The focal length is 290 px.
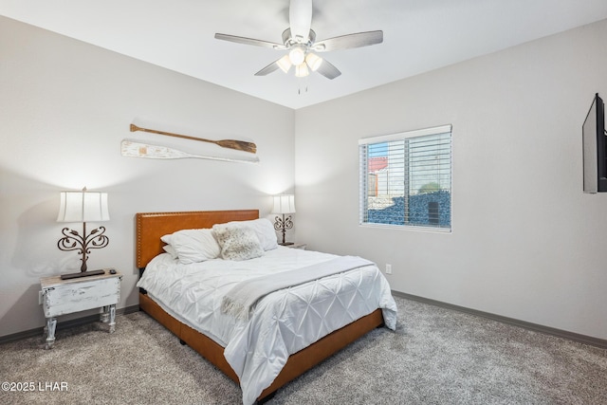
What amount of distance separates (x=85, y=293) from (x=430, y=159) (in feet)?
12.7

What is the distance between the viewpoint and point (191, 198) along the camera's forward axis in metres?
3.78

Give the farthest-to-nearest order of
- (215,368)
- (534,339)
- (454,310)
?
(454,310)
(534,339)
(215,368)

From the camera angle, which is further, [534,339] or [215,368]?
[534,339]

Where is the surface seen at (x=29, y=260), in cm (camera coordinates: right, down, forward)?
(-250, 53, 268)

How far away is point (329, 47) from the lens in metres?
2.39

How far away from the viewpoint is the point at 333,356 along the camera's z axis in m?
2.38

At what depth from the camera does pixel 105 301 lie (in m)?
2.70

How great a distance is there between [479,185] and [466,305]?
4.39 feet

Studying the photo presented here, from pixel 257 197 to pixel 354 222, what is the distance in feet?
5.00

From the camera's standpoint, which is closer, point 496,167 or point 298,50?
point 298,50

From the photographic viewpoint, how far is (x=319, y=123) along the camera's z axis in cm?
473

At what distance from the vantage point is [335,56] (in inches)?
124

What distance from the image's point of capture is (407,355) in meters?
2.40

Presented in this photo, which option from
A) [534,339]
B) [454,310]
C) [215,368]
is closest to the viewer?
[215,368]

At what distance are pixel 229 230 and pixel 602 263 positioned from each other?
3.52 metres

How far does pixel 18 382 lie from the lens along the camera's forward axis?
2.03 m

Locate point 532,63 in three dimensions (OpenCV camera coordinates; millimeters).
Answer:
(2220, -1352, 2846)

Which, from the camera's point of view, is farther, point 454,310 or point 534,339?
point 454,310

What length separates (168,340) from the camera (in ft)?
8.67

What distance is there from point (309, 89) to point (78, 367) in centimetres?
386

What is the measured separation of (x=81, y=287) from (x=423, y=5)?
3725mm

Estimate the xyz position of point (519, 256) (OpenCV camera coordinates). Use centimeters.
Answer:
(215, 54, 292)
